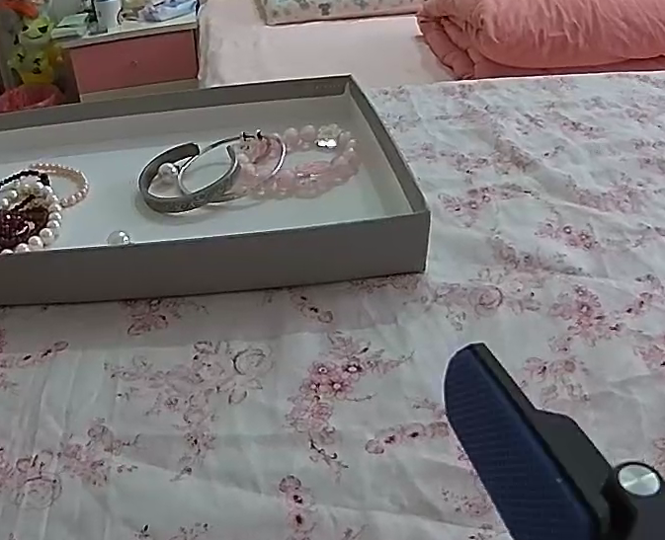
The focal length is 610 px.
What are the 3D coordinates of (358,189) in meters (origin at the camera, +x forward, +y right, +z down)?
(0.372, 0.016, -0.049)

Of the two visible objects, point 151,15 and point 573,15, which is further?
point 151,15

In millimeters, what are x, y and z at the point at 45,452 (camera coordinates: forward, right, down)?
(214, -108, 76)

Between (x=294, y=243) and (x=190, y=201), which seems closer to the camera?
(x=294, y=243)

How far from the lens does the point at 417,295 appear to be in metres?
0.29

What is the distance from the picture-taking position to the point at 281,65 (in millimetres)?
1463

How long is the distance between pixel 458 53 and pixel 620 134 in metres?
1.05

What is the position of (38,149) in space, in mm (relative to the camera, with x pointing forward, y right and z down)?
(426, -226, -91)

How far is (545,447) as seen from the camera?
3.29 inches

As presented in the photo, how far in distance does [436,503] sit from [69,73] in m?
2.15

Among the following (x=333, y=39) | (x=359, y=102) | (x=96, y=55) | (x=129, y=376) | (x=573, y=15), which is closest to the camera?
(x=129, y=376)

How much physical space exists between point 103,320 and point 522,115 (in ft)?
1.16

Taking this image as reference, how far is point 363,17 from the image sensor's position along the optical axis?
1.78 metres

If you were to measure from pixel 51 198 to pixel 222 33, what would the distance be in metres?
1.53

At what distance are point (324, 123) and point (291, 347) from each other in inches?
8.66

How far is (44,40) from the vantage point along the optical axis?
186.4 cm

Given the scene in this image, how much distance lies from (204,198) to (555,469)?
300 mm

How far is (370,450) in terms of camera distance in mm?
220

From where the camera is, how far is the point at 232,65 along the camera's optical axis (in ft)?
4.90

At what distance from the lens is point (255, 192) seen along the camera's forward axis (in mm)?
370

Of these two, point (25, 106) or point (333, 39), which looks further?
point (25, 106)

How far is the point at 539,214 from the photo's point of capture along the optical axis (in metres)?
0.34

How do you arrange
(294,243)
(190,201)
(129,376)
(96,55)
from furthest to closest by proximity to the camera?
(96,55) → (190,201) → (294,243) → (129,376)
